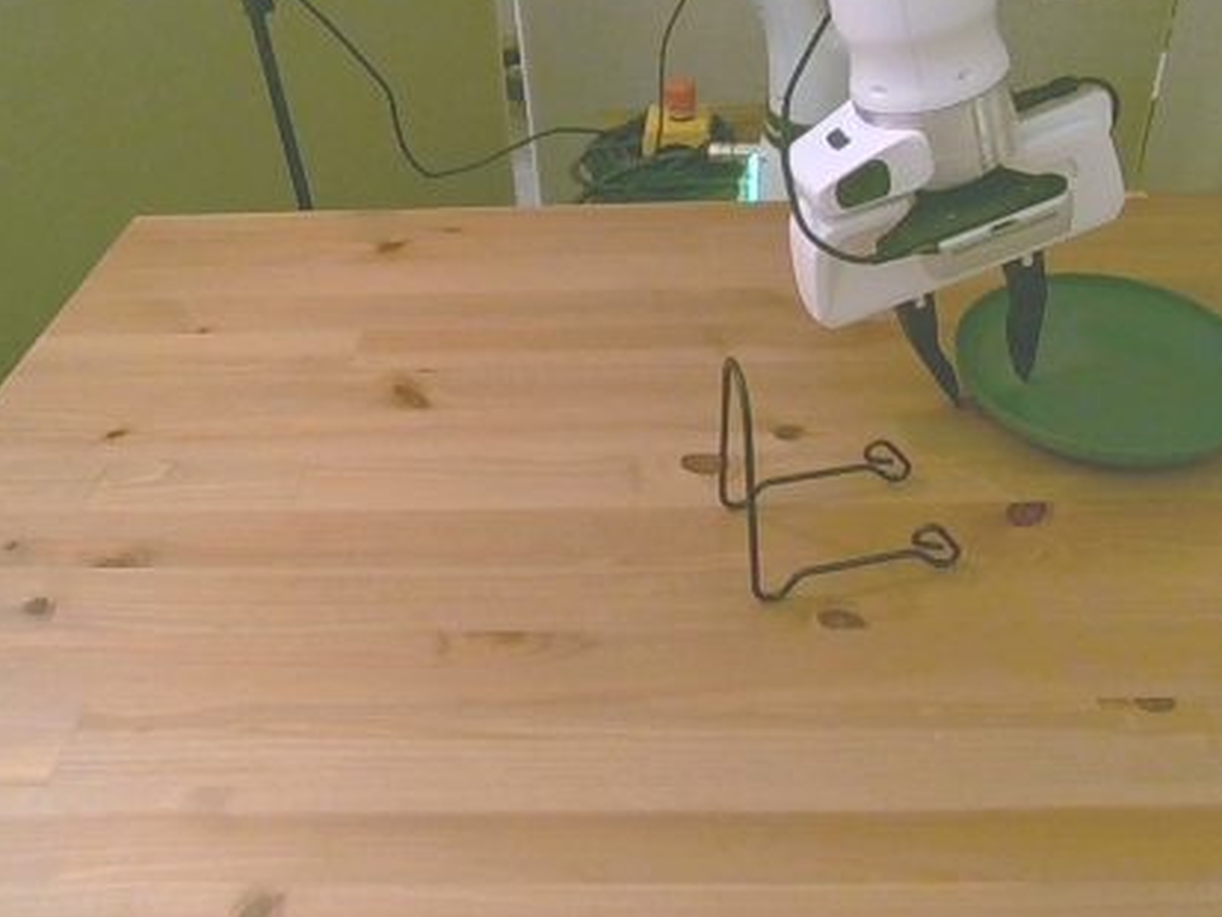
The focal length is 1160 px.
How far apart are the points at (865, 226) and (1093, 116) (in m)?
0.14
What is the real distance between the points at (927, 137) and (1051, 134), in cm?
9.0
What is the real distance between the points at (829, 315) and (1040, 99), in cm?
16.9
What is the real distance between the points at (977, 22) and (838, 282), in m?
0.16
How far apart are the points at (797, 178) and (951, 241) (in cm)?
9.9
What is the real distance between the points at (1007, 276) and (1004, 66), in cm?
15.4
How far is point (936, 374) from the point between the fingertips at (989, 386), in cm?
5.1
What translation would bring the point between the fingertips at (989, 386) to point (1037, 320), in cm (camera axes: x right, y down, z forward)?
2.0, -4.3, -3.1
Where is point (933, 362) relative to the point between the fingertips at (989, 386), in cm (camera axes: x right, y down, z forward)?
-4.4, -1.7, -3.3
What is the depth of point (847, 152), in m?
0.64
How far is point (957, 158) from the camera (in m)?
0.62
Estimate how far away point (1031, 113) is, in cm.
66.1
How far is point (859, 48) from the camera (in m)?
0.60
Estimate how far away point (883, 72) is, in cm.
60.6
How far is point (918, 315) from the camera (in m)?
0.70
